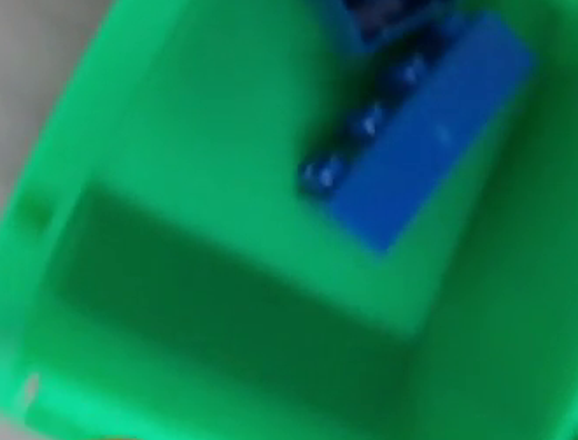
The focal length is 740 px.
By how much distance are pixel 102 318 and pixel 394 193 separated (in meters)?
0.084

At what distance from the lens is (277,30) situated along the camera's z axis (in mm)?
191

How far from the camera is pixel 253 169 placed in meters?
0.195

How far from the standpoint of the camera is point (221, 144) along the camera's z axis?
0.630 ft

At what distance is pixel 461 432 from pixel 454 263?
0.183ft

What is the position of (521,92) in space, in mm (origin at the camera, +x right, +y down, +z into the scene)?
(68, -38, 206)

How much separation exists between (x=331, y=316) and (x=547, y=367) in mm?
70

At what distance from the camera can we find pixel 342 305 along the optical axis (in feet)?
0.669

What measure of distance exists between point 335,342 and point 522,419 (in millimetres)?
67

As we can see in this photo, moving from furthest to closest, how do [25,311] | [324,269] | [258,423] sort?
[324,269] > [258,423] > [25,311]

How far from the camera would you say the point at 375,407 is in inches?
8.20

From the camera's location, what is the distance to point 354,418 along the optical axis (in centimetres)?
20.8

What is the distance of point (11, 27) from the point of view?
17.8cm

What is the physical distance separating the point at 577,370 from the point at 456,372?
45 millimetres

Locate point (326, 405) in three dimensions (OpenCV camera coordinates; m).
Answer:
(0.009, 0.053, 0.205)

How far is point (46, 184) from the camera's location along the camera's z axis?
110mm

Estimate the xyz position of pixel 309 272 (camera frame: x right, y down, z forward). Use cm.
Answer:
(0.5, 1.4, 20.1)

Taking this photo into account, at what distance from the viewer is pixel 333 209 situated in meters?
0.167

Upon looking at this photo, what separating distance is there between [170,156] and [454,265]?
0.085m

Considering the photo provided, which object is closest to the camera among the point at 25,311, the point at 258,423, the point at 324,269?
the point at 25,311

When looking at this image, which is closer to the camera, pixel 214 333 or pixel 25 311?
pixel 25 311

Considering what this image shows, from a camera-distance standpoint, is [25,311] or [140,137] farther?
[140,137]

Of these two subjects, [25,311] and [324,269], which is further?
[324,269]
